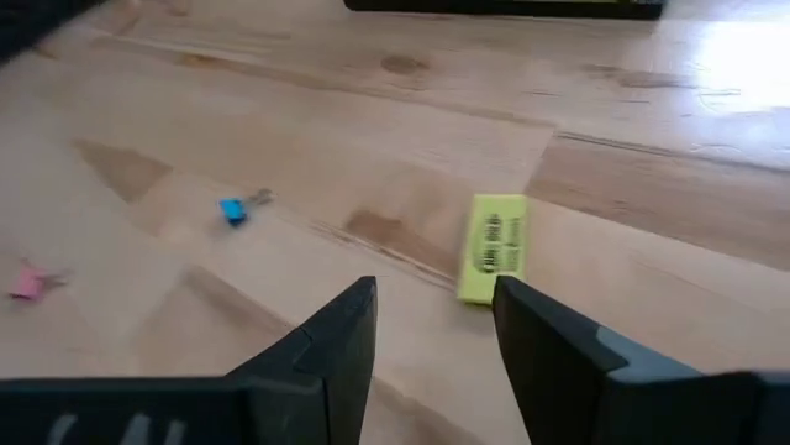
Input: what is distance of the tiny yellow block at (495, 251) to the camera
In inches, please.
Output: 5.9 in.
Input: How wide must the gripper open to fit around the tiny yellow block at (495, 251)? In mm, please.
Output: 22 mm.
